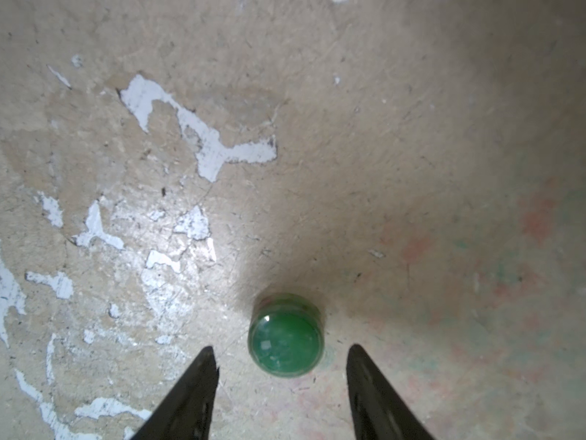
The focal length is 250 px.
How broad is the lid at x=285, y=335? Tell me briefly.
0.032 m
